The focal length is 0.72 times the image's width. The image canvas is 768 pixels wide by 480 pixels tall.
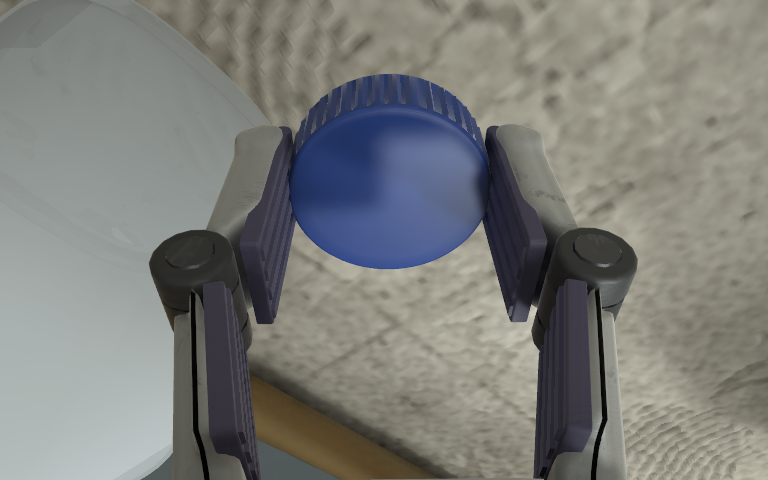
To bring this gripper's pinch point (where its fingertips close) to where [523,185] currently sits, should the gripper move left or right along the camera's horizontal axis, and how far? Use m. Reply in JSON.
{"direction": "right", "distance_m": 0.028}

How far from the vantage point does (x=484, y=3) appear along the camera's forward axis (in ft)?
0.91

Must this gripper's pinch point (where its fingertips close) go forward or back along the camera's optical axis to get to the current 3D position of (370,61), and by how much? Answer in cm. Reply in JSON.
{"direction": "forward", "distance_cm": 16.1}

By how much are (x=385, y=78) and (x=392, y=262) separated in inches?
1.90

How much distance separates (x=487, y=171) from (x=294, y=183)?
4.6 cm

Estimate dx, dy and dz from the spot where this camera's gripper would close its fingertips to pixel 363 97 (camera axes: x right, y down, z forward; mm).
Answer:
(-6, -21, -12)

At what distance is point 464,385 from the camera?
498mm

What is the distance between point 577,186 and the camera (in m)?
0.35

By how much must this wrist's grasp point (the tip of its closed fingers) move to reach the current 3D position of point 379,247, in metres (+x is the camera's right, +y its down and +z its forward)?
(-0.003, 0.013, 0.011)

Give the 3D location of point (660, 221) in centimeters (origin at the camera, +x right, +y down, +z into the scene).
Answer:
(18.4, -1.2, 37.1)

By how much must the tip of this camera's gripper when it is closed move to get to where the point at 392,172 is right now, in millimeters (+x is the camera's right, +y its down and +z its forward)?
(1, -5, -5)

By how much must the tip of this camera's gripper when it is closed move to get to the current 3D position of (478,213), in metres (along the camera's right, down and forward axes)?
(0.022, 0.004, 0.004)

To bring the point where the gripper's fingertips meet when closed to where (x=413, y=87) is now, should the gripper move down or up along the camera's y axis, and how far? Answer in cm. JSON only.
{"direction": "up", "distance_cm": 2.4}

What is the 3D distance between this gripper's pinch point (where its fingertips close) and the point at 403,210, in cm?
0.5

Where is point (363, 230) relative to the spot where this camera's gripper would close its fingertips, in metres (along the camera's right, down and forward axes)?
(-0.007, 0.008, 0.007)

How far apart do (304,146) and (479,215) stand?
0.05 m

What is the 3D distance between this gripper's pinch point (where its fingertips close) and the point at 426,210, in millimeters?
10

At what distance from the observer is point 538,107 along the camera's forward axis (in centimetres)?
31.3

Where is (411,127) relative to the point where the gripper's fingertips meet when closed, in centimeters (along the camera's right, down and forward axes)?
(0.5, -1.4, -1.3)

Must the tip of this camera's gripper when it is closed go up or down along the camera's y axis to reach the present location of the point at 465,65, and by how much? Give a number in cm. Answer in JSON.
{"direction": "up", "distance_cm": 8.3}
